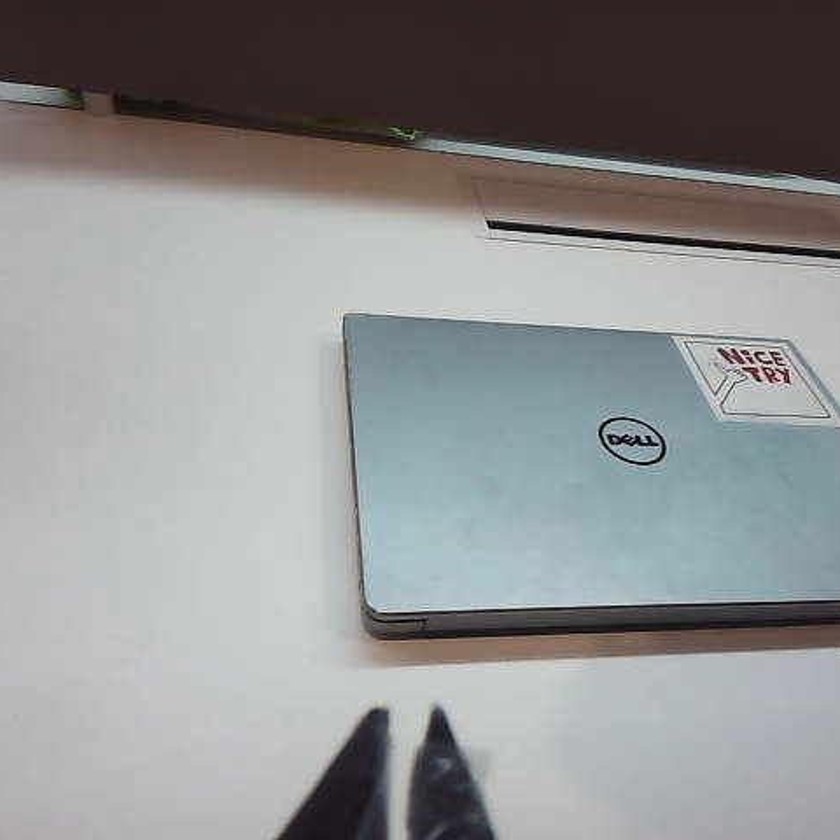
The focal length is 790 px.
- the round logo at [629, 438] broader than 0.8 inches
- yes
